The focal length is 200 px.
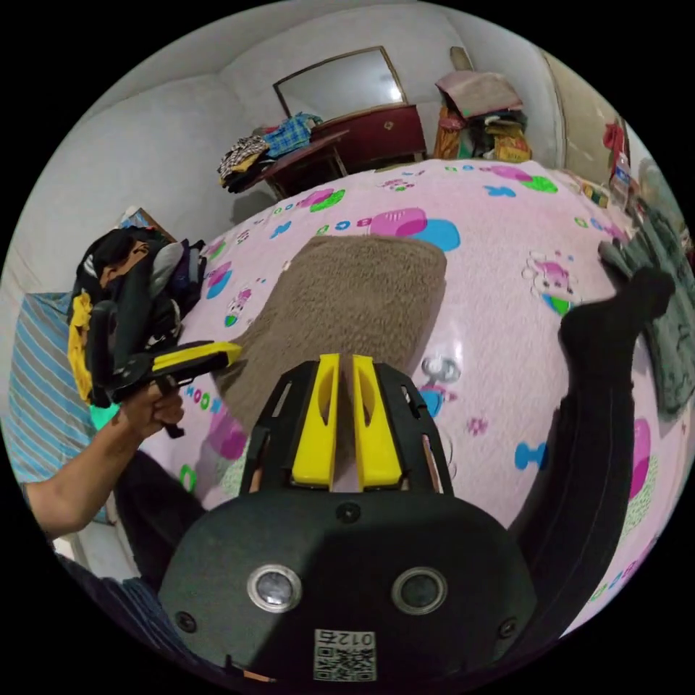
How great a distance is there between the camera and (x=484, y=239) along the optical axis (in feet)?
0.957

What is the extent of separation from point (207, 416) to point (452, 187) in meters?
0.833

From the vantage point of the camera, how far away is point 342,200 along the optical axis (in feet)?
1.756

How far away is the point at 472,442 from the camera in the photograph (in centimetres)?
19.2

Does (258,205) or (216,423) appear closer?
(216,423)

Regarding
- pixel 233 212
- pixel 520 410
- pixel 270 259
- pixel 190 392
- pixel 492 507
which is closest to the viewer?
pixel 492 507

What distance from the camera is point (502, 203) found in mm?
310

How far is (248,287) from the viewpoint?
20.13 inches

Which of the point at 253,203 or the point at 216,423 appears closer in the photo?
the point at 216,423

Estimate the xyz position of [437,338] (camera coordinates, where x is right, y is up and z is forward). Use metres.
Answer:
(0.120, 0.022, 0.257)

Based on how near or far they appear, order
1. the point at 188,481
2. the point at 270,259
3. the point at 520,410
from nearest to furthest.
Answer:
the point at 520,410, the point at 188,481, the point at 270,259

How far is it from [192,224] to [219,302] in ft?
6.961

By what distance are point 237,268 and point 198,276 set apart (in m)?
0.294

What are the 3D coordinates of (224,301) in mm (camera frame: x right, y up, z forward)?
(-380, 163, 546)

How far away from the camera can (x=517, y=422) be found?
179 mm

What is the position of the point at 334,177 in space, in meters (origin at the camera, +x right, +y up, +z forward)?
(-0.175, 2.166, 1.937)

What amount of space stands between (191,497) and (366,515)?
530 millimetres

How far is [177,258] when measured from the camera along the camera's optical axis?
0.601 m

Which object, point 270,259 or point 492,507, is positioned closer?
point 492,507

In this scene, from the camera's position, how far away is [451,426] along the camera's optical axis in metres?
0.208

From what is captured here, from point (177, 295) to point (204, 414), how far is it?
56.7 cm

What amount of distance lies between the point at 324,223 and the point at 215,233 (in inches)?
91.53

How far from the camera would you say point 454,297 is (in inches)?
10.67
